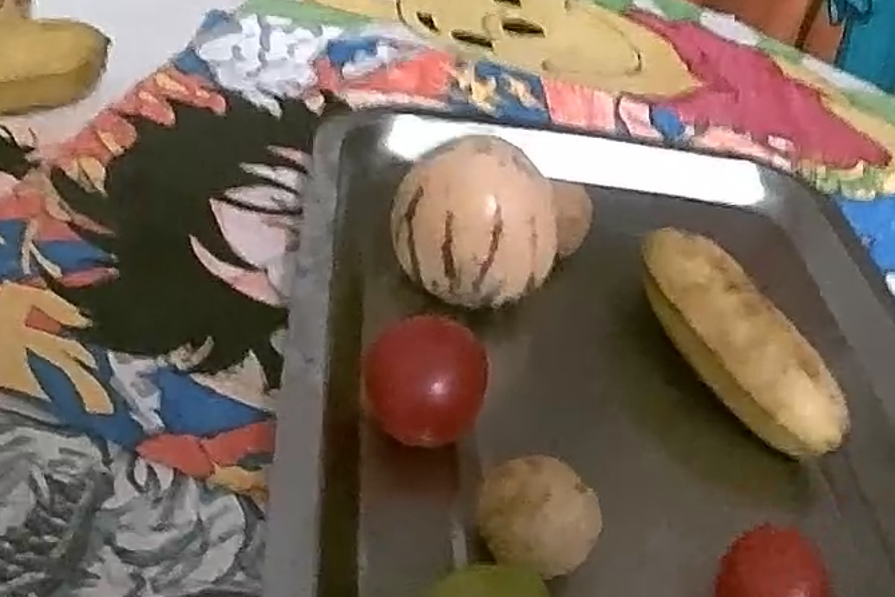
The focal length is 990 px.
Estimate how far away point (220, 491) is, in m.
0.212
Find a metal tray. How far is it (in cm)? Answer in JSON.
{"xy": [886, 319], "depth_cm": 32.7}
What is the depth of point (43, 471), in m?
0.196
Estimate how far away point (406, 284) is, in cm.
29.4
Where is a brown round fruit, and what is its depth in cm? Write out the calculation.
Pixel: (538, 516)
Endpoints: (477, 494), (599, 534)
Apparent size = √((599 - 477)² + (534 - 494)²) = 128 px
Real size ≈ 2.8 cm
Distance from the camera = focal length × real size / apparent size = 990 × 2.8 / 128 = 21.7 cm
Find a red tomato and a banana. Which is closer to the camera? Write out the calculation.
Red tomato: at (424, 379), depth ≈ 23.2 cm
Banana: at (745, 339), depth ≈ 27.0 cm
Compare the depths: 23.2 < 27.0
Closer: red tomato
